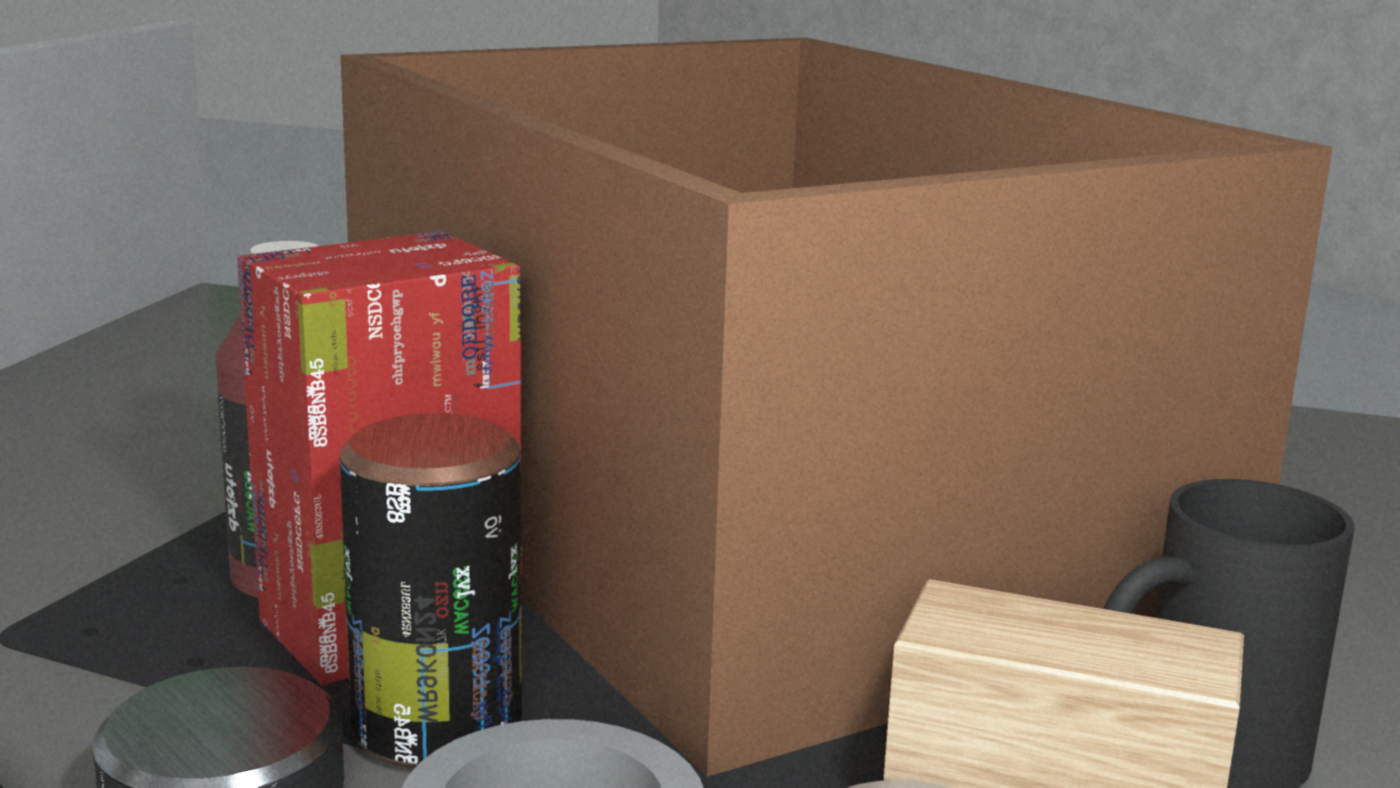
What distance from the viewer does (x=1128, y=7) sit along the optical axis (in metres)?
4.35

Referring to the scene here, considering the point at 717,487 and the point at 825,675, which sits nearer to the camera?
the point at 717,487

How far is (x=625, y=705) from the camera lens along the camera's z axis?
65.9 cm

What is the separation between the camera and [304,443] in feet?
2.08

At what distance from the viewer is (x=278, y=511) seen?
673mm

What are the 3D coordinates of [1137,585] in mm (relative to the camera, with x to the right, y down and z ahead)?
(159, 70, 589)

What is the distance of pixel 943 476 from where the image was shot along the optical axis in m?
0.63

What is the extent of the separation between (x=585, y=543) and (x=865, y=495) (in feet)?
0.43

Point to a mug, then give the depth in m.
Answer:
[1257,605], 0.585 m

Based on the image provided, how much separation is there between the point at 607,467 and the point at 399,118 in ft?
0.82

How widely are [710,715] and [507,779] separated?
0.256ft

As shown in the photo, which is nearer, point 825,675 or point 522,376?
point 825,675

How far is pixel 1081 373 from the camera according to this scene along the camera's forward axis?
2.128 feet

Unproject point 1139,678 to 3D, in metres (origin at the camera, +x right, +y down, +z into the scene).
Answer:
(0.142, 0.092, 0.522)

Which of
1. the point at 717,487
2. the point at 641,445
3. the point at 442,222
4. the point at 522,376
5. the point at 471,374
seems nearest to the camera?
the point at 717,487

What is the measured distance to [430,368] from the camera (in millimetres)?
652

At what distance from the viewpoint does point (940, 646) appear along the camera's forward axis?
1.766ft

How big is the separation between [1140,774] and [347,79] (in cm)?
55.3
